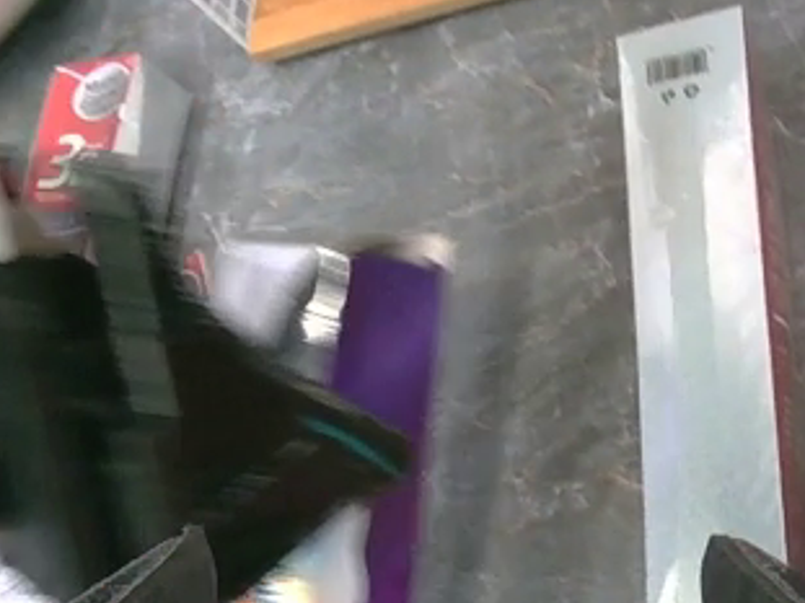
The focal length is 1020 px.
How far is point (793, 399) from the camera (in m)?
0.33
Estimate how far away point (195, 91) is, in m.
0.49
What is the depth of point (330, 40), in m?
0.45
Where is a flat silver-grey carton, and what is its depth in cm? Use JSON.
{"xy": [702, 329], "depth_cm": 28.8}
